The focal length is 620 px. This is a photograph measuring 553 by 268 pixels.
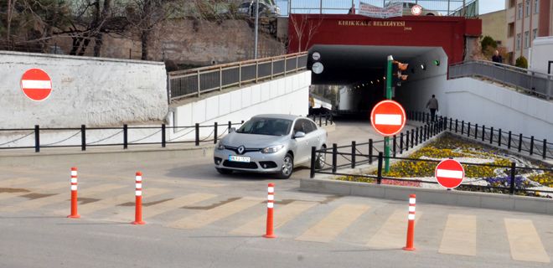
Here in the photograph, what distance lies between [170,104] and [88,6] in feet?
19.6

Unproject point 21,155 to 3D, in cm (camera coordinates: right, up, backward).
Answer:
(-689, -58, -1680)

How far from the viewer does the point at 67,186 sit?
13.5 m

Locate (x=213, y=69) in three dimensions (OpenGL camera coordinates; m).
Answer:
(-2.76, 2.83, -27.14)

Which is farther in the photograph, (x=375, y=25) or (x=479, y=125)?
(x=375, y=25)

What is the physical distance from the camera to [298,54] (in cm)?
3559

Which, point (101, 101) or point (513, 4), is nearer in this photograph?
point (101, 101)

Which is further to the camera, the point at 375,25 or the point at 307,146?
the point at 375,25

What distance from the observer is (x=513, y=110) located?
29078mm

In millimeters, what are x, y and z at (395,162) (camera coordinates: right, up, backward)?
(3697, -901, -19391)

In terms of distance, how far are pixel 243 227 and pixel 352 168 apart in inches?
272

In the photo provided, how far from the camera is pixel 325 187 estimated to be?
46.3 ft

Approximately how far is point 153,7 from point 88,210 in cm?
1753

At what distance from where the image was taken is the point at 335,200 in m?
13.0

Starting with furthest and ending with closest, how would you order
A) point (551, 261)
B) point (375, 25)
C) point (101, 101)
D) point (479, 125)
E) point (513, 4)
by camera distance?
point (513, 4)
point (375, 25)
point (479, 125)
point (101, 101)
point (551, 261)

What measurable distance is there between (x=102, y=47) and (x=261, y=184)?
17351 mm

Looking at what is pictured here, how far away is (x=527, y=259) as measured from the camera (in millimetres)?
8406

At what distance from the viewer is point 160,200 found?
1222cm

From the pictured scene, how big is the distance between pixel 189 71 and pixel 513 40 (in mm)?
59892

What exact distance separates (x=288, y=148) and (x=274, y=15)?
24.5 m

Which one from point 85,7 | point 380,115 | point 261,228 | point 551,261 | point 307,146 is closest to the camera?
point 551,261

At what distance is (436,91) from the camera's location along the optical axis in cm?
4122

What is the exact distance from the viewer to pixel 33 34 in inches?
958
